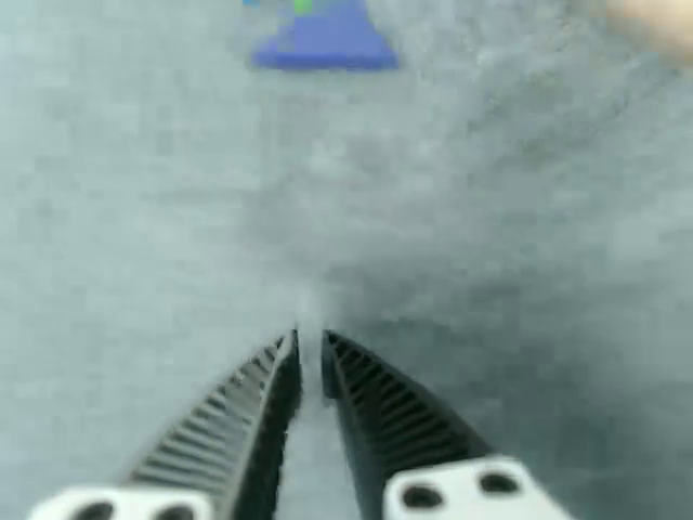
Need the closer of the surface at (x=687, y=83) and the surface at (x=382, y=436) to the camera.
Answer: surface at (x=382, y=436)
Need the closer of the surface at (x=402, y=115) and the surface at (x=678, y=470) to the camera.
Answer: surface at (x=678, y=470)
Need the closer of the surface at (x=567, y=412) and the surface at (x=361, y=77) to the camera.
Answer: surface at (x=567, y=412)
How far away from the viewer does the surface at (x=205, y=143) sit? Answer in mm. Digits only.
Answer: 202
